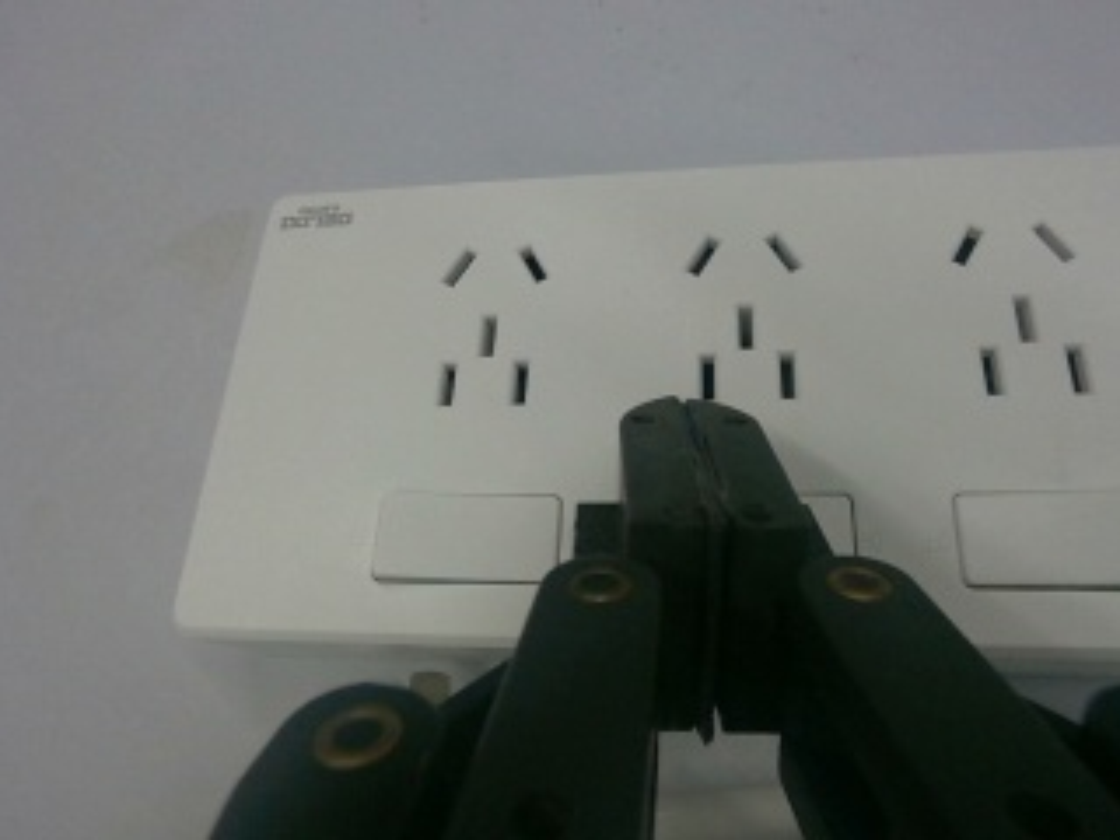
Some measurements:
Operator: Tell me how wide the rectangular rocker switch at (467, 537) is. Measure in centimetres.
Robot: 1.4 centimetres
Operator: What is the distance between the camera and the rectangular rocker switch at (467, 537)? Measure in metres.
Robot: 0.119 metres
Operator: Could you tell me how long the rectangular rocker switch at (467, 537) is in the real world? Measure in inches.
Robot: 1.2 inches
